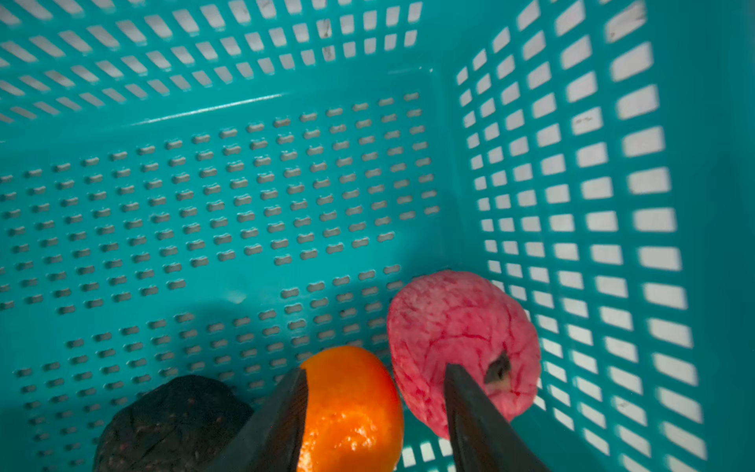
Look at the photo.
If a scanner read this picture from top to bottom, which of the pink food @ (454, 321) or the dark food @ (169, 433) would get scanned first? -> The pink food
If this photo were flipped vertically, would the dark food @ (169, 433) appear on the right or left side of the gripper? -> Left
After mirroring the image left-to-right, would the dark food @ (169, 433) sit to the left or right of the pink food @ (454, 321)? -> Right
